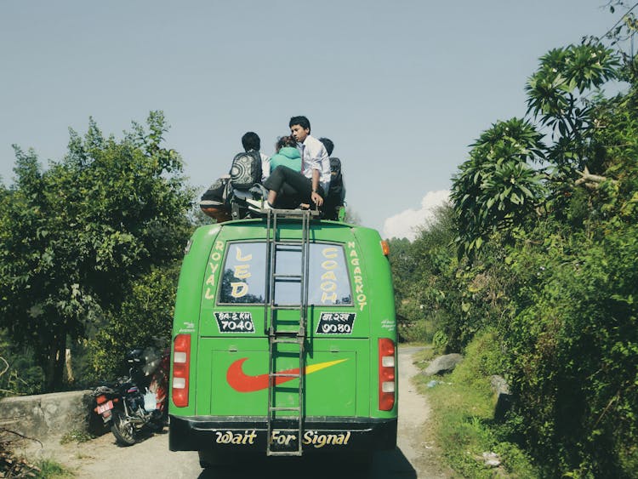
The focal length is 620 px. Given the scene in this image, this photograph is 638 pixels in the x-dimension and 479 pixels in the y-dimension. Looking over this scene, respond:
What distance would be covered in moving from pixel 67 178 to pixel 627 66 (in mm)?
9588

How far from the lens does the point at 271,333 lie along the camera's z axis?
5.63m

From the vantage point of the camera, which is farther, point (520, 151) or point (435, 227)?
point (435, 227)

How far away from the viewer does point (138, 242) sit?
11680 millimetres

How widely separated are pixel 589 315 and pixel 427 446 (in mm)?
4184

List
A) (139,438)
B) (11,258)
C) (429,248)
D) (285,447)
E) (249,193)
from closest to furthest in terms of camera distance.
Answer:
(285,447) < (249,193) < (139,438) < (11,258) < (429,248)

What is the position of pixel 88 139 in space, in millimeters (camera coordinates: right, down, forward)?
(-4593, -2004, 12453)

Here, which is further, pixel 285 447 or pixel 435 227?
pixel 435 227

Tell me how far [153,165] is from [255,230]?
6.77m

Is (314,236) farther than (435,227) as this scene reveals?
No

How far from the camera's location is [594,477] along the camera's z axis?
560 cm

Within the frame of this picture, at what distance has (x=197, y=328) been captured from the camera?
566cm

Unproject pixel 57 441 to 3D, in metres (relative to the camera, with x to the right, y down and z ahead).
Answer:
(-3.51, 2.71, 8.38)

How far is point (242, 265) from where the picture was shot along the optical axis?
19.3 feet

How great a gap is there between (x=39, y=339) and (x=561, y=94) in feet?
37.2

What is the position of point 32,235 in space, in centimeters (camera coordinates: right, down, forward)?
(-518, -8, 1130)

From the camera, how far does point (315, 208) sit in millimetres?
7012

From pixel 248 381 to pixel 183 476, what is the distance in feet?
7.27

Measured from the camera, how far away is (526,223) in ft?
26.0

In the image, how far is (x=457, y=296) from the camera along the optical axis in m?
18.2

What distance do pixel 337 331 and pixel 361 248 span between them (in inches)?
32.4

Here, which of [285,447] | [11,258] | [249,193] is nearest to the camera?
[285,447]

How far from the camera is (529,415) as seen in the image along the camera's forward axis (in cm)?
733
